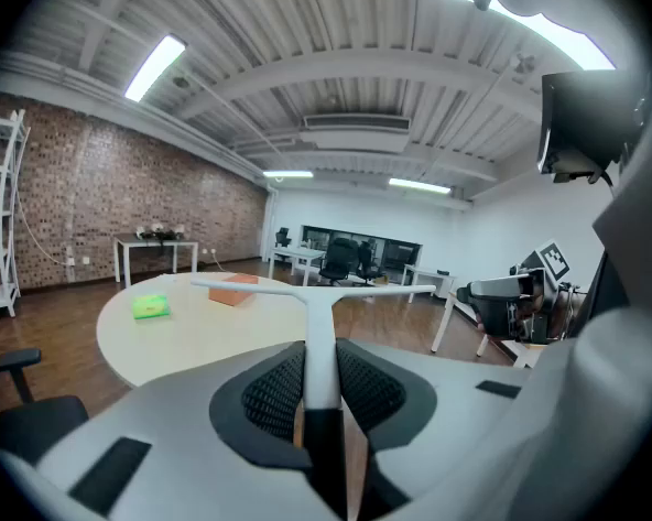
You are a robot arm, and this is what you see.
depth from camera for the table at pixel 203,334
Estimated at 42.5 cm.

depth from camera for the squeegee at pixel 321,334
Estimated at 11.3 cm.

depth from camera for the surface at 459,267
Estimated at 356.0 cm.

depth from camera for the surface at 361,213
Estimated at 452.0 cm.

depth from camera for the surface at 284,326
Estimated at 58.0 cm.

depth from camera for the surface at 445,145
Estimated at 219.4 cm.

